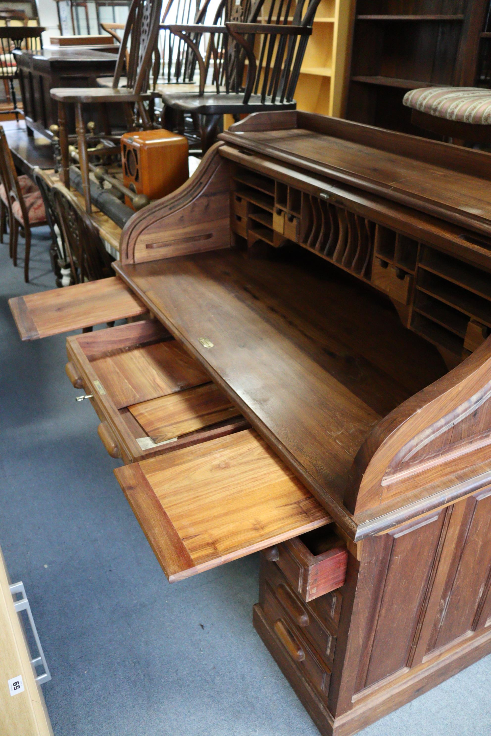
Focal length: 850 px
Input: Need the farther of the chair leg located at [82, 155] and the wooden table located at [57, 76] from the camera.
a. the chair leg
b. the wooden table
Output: b
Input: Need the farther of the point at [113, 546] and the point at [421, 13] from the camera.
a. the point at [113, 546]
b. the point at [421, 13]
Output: b
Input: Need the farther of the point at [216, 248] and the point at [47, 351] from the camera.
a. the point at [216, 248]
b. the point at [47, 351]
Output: b
